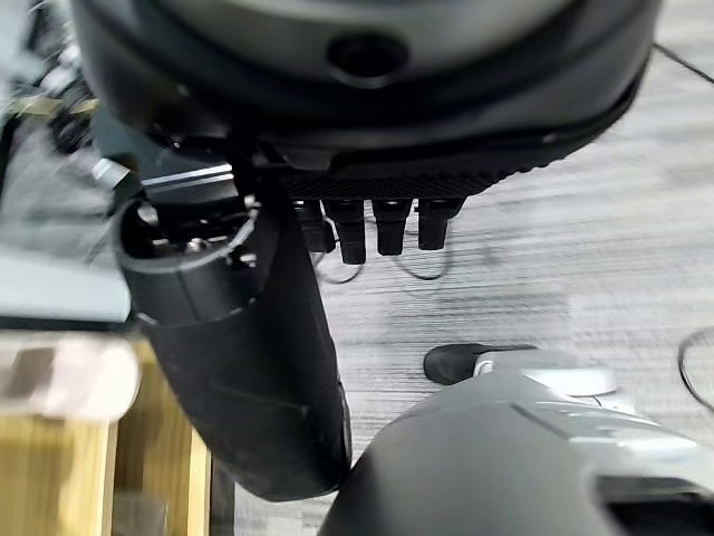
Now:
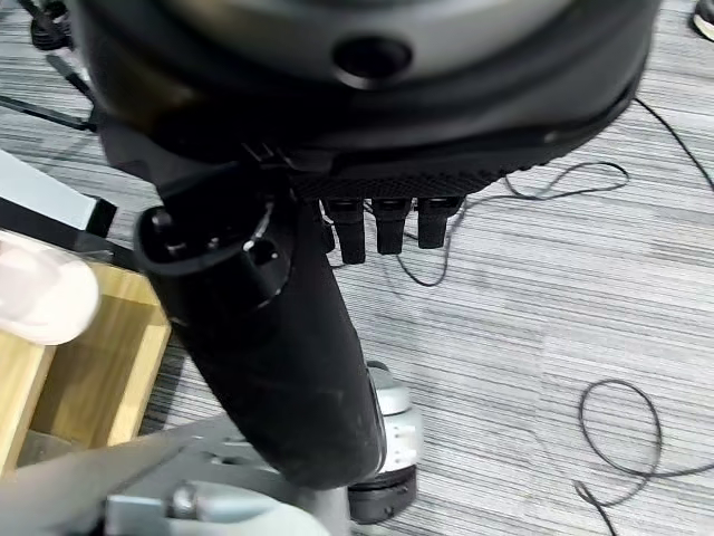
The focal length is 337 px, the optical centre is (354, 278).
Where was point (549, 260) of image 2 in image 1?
[553, 218]
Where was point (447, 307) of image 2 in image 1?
[463, 292]
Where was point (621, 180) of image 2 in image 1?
hidden
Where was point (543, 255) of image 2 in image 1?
[546, 214]
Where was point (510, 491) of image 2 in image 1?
hidden
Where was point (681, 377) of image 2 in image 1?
out of view
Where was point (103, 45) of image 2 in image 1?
on the gripper
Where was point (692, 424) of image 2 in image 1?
out of view
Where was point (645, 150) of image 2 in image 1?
hidden
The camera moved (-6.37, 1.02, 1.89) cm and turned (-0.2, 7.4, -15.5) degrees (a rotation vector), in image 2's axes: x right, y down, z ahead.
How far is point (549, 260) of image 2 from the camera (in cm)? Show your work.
Same point in image 1: (553, 218)
Lens distortion: small
With the camera's turn undone = (553, 218) rotated by (0.2, -7.4, 15.5) degrees = (507, 267)
Disparity in x = 507 - 549 = -42 px
Pixels from centre = 507 - 354 = 153 px
Depth = (focal length * move right - pixels from centre * move ahead) / disparity = (337 * (-6.37) - 153 * 1.89) / (-42) = (-2146.69 - 289.17) / (-42) = -2435.86 / (-42) = 58.0 cm
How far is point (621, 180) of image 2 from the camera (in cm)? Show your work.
Same point in image 1: hidden, so can't triangulate
Estimated depth ~ 59.4 cm
